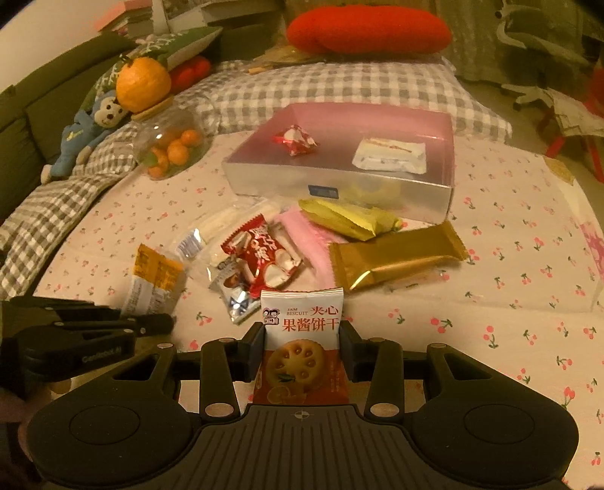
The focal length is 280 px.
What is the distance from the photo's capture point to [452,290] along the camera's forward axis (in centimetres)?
20.7

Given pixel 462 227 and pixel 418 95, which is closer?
pixel 462 227

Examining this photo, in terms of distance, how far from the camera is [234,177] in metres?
0.326

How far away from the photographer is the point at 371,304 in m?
0.213

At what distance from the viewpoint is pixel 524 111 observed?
1118mm

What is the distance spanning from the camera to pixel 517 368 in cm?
15.1

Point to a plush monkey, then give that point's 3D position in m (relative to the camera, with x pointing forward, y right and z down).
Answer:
(94,127), at (0.544, -0.564, -0.357)

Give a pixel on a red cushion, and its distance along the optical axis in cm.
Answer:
(370,29), 38.6 cm

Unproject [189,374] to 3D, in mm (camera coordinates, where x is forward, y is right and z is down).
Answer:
(86, -39, 40)

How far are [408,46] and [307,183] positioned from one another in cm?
42.2

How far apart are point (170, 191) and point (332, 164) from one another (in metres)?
0.254

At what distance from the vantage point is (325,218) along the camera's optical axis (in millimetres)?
215

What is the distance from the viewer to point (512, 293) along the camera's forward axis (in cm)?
19.0

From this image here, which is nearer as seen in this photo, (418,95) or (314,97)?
(418,95)

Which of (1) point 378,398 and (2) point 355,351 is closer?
(1) point 378,398

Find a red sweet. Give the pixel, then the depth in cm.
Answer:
(296, 140), 34.8 cm

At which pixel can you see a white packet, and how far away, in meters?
(389, 155), 0.311 meters

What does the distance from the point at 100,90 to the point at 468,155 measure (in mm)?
880

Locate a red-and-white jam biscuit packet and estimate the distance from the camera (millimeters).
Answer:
(302, 362), 122 millimeters

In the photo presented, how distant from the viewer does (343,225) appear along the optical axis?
207 millimetres

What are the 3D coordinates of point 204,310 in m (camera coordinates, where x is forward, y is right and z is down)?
(0.241, -0.089, 0.045)

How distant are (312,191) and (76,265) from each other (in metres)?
0.381

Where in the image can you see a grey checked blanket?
(56, 203)
